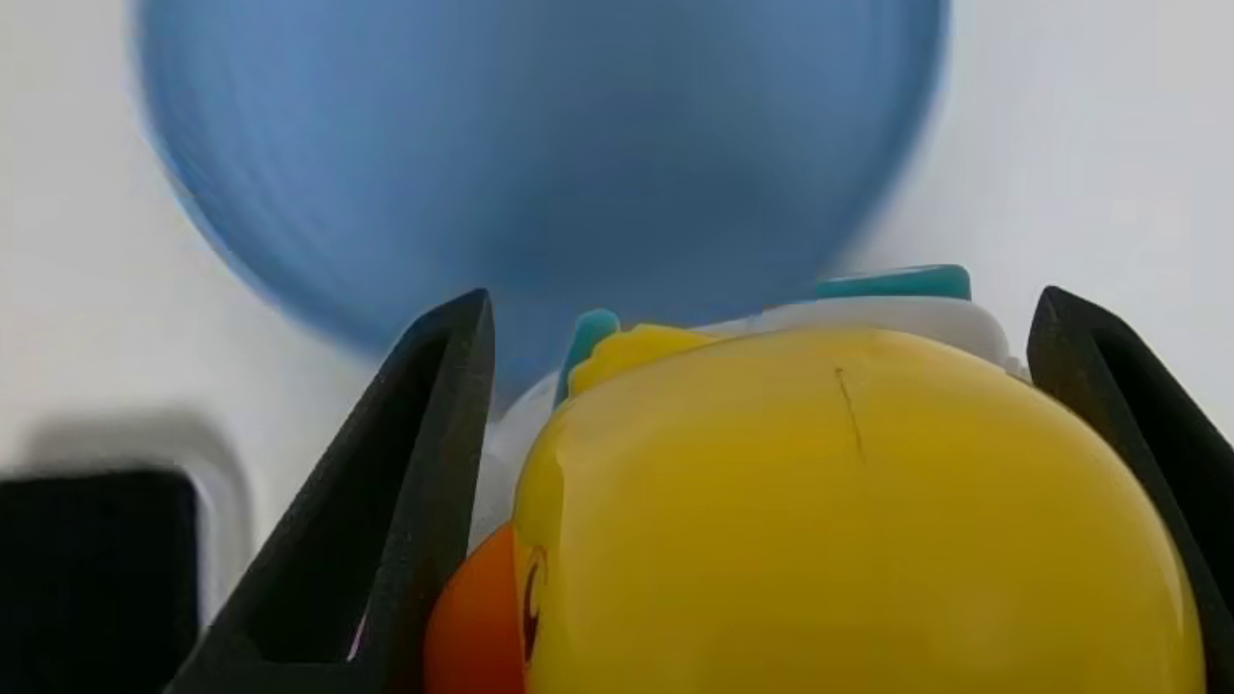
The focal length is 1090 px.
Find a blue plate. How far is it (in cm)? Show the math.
Pixel: (540, 17)
Edge pixels: (142, 79), (935, 79)
Span in pixels = 935 - 142 = 793 px
Actual span: about 19.7 cm
Depth = focal length * actual span / span in pixels = 1090 * 19.7 / 793 = 27.1 cm
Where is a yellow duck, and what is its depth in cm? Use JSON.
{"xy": [815, 636], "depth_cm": 6.8}
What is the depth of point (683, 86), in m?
0.289
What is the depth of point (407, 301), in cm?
27.3
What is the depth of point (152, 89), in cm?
26.5
